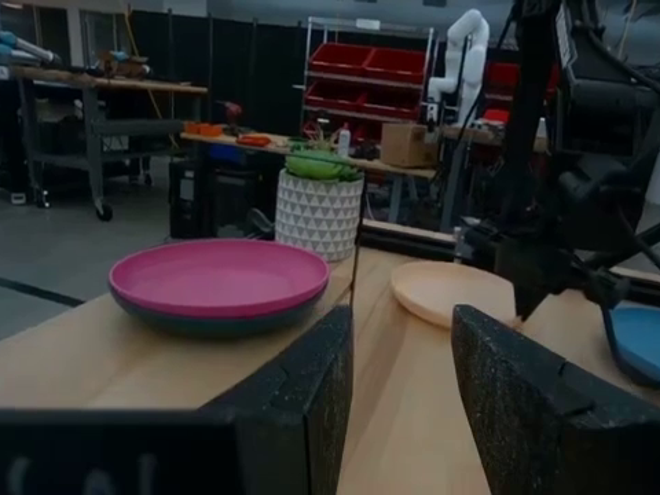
Which side of centre, right or left, is the only one the part of the dark teal plate at [209, 326] is present in?
left
If you had to point to where the dark teal plate at [209, 326] isn't, would you point right or left of centre?
right
